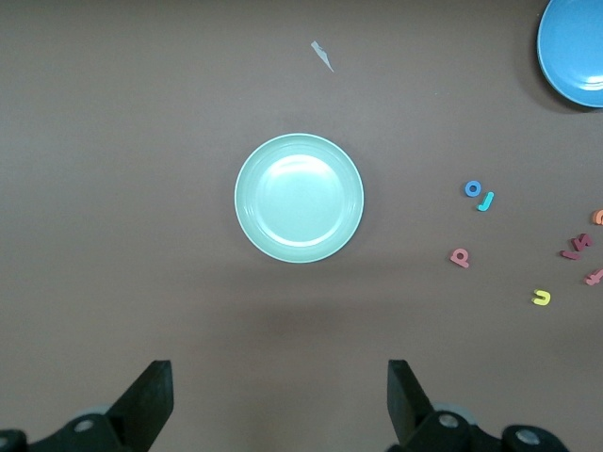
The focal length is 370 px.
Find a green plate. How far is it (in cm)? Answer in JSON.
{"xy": [299, 198], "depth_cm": 57.6}
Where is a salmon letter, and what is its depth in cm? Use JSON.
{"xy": [460, 257], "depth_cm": 58.7}
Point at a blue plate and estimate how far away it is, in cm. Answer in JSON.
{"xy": [575, 47], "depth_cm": 54.4}
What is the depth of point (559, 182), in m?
0.570
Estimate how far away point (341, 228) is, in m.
0.571
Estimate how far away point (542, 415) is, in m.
0.614
